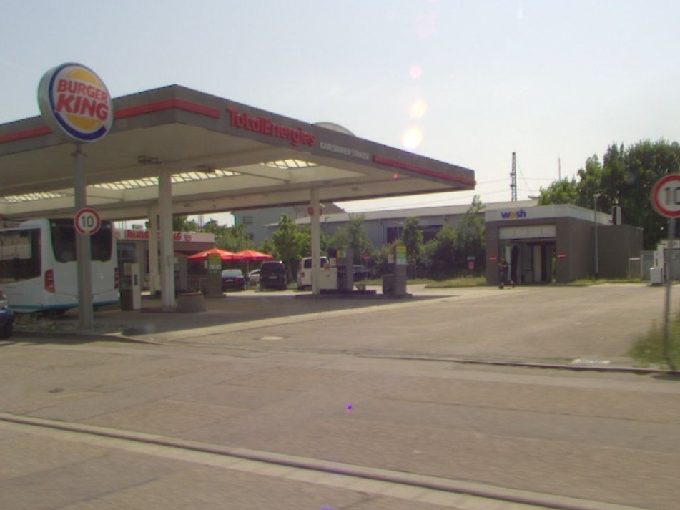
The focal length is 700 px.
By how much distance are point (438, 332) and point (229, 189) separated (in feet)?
67.1

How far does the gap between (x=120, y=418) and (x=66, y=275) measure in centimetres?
1535

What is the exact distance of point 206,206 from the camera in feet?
134

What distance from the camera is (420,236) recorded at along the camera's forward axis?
64.8m

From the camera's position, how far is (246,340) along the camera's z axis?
557 inches

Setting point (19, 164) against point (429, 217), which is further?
point (429, 217)

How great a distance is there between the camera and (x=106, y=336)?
49.4ft

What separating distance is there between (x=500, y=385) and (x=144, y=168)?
19731 mm

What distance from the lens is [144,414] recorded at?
788cm

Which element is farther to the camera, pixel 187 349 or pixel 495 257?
pixel 495 257

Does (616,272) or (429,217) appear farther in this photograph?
(429,217)

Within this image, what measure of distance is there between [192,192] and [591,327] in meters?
23.4

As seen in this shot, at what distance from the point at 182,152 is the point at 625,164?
165ft

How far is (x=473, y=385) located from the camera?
859 cm

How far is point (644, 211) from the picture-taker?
59627mm

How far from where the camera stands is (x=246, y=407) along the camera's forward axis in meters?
8.02

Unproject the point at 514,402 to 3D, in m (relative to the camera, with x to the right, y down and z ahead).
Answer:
(1.92, 1.56, 7.59)

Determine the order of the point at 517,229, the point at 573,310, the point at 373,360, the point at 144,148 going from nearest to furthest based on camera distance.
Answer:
the point at 373,360, the point at 573,310, the point at 144,148, the point at 517,229

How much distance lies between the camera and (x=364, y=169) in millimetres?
27346

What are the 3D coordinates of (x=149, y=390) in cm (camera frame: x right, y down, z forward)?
(-246, 169, 913)

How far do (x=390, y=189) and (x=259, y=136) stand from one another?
14532mm

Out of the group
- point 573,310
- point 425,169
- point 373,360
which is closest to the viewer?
point 373,360

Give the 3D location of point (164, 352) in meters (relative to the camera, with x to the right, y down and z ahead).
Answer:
(-3.14, 1.68, 12.68)
